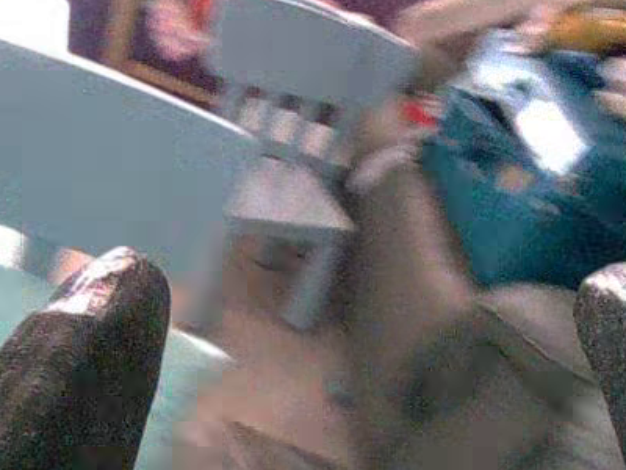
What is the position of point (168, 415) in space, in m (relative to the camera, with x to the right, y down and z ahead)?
(-0.131, 0.163, 0.577)

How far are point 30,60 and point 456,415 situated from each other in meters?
0.688

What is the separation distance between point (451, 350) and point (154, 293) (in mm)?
842

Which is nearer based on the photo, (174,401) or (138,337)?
(138,337)

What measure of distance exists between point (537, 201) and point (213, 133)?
0.484 meters

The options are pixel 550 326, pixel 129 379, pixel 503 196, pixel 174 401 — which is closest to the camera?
pixel 129 379

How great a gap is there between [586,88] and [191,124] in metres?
0.716

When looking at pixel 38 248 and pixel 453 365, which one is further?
pixel 453 365

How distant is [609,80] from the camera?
103.4 centimetres

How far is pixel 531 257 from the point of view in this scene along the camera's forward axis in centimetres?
89.3

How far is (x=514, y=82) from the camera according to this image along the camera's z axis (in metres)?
1.154

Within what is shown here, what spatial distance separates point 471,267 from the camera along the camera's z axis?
1013 mm

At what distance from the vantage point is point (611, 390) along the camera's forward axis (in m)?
0.093

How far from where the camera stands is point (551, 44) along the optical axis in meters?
1.185

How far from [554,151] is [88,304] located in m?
0.931

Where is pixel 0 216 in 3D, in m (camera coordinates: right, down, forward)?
(-0.333, -0.019, 0.684)

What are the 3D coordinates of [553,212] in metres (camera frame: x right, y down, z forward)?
(0.330, -0.031, 0.869)

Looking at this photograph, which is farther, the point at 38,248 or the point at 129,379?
the point at 38,248

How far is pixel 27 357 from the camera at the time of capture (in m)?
0.069

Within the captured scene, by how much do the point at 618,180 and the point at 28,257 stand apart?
741 millimetres

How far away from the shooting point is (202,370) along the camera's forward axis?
2.116 feet

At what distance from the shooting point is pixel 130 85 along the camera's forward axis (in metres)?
0.651

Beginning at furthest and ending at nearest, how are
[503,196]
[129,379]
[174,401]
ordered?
1. [503,196]
2. [174,401]
3. [129,379]
